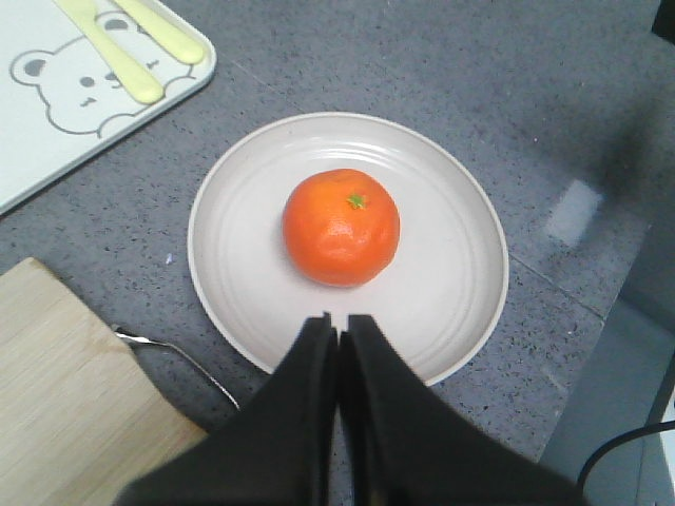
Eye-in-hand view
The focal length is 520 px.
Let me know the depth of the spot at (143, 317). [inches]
Relative to the camera, the spot at (143, 317) sits at a depth of 11.9 inches.
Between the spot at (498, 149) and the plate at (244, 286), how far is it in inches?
A straight line from the plate at (244, 286) to the spot at (498, 149) would be 9.1 inches long.
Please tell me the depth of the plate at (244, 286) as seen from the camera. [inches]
Relative to the camera, the plate at (244, 286) sits at a depth of 12.6 inches.
